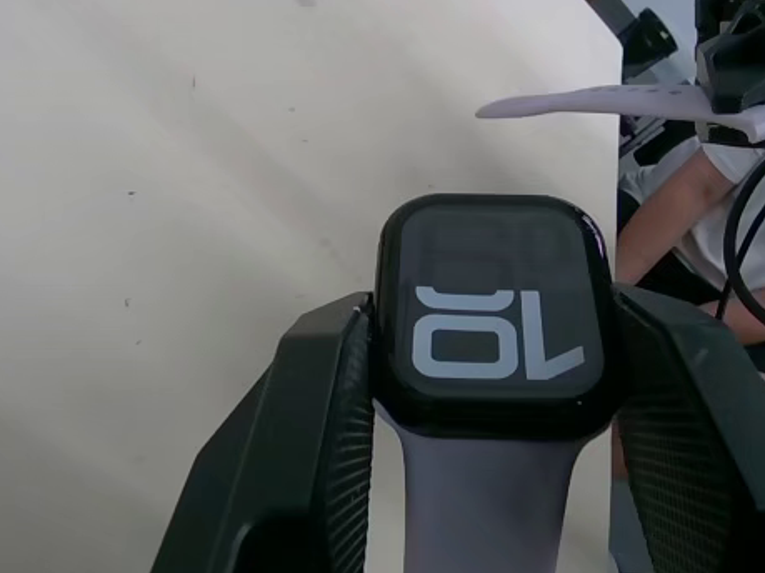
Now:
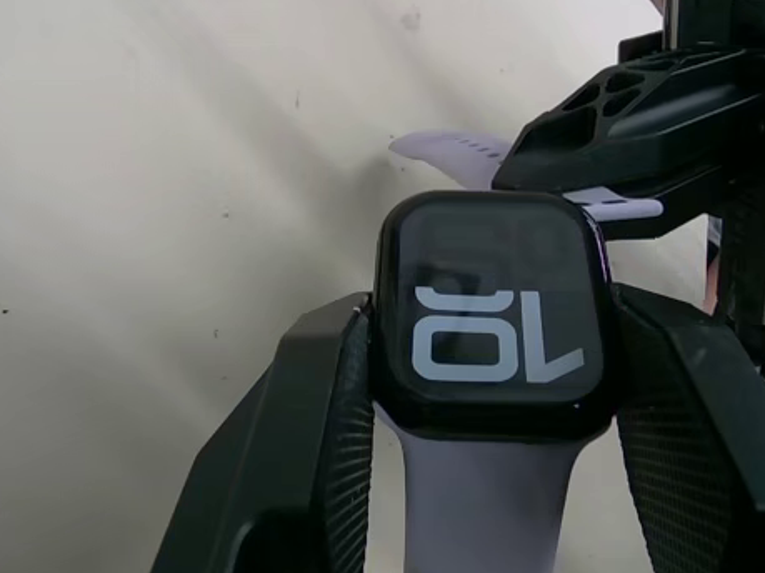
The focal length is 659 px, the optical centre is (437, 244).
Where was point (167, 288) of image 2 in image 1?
[77, 267]
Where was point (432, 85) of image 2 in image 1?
[335, 59]
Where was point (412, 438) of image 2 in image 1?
on the gripper
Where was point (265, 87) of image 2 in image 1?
[163, 70]
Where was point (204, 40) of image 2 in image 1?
[95, 29]
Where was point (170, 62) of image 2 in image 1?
[61, 52]
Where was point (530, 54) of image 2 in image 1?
[435, 23]
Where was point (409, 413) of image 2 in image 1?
on the gripper
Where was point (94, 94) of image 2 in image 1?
out of view
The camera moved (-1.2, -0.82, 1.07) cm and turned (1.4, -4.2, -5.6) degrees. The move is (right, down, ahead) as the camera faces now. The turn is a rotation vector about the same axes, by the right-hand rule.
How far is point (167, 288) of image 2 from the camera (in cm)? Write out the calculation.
In image 1: (77, 267)
Lens distortion: small
Without the rotation = (77, 267) rotated by (-1.4, 4.2, 5.6) degrees = (136, 250)
Shift in y = 250 - 288 = -38 px
Pixels from centre = 250 - 244 = 6 px
Depth = (focal length * move down - pixels from centre * move ahead) / shift = (659 * (-0.82) - 6 * 1.07) / (-38) = (-540.38 - 6.42) / (-38) = -546.8 / (-38) = 14.4 cm
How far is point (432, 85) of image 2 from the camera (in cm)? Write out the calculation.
In image 1: (335, 59)
Lens distortion: small
Without the rotation = (335, 59) rotated by (-1.4, 4.2, 5.6) degrees = (402, 71)
Shift in x = 402 - 432 = -30 px
Pixels from centre = 402 - 437 = -35 px
Depth = (focal length * move right - pixels from centre * move ahead) / shift = (659 * (-1.2) - (-35) * 1.07) / (-30) = (-790.8 - (-37.45)) / (-30) = -753.35 / (-30) = 25.1 cm
